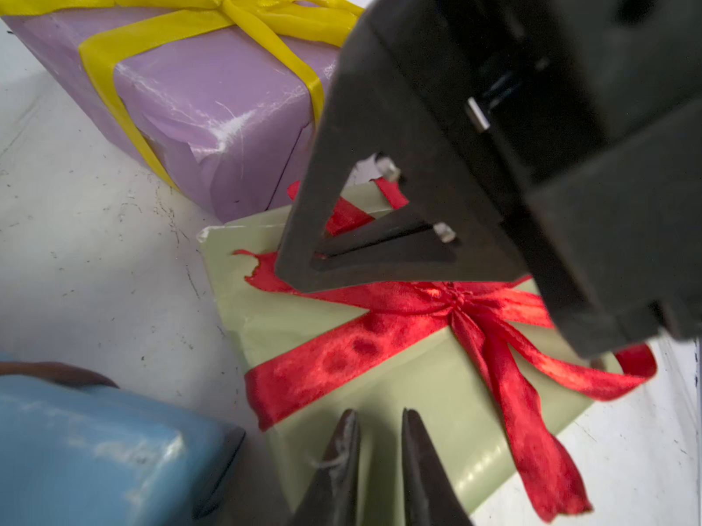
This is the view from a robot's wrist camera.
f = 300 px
1. Is the red ribbon leftward or rightward of the gripper?
right
2. Along the line the hand is pointing, how far ahead of the fingertips does the red ribbon lie? In inches, please. Leave out the unit.
1.3
3. wrist cam says up or down from the gripper's centerline for the red ribbon?
up
